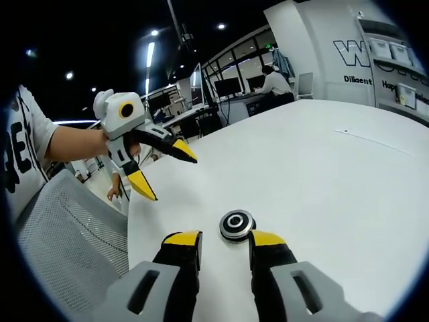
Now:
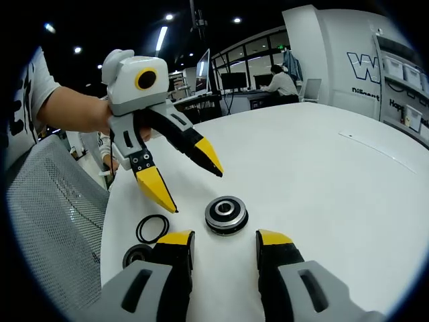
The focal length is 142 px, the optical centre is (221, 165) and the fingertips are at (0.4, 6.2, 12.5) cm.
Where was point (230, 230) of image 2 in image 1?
[241, 239]
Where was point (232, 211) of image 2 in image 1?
[242, 223]
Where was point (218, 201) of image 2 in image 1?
[230, 215]
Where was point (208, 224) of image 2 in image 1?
[222, 235]
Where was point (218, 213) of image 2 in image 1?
[230, 226]
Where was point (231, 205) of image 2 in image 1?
[240, 218]
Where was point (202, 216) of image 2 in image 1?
[217, 229]
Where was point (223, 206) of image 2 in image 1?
[234, 220]
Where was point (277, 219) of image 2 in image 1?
[279, 224]
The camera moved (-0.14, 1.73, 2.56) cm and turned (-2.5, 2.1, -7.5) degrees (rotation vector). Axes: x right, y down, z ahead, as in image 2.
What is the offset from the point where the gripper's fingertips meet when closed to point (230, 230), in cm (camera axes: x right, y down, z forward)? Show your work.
Same point in image 1: (241, 239)
Lens distortion: small
Without the rotation = (241, 239) rotated by (2.5, -2.1, 7.5) degrees = (226, 233)
Parallax in x = 226 - 230 = -4 px, too small to triangulate
Depth by eye ≈ 12.5 cm
Right of the camera ≈ 0.9 cm
Down from the camera ≈ 6.2 cm
Offset = (right, down, depth) - fingertips = (0.9, 6.2, 12.5) - (0.4, 6.2, 12.5) = (0.5, 0.0, 0.0) cm
Between the fingers? yes
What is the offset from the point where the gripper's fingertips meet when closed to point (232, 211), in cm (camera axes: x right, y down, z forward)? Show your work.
Same point in image 1: (242, 223)
Lens distortion: small
Without the rotation = (242, 223) rotated by (2.5, -2.1, 7.5) degrees = (229, 218)
Parallax in y = 218 - 211 = 7 px, too small to triangulate
Depth by eye ≈ 13.2 cm
Right of the camera ≈ 1.1 cm
Down from the camera ≈ 4.5 cm
Offset = (right, down, depth) - fingertips = (1.1, 4.5, 13.2) - (0.4, 6.2, 12.5) = (0.7, -1.7, 0.7) cm
Between the fingers? maybe
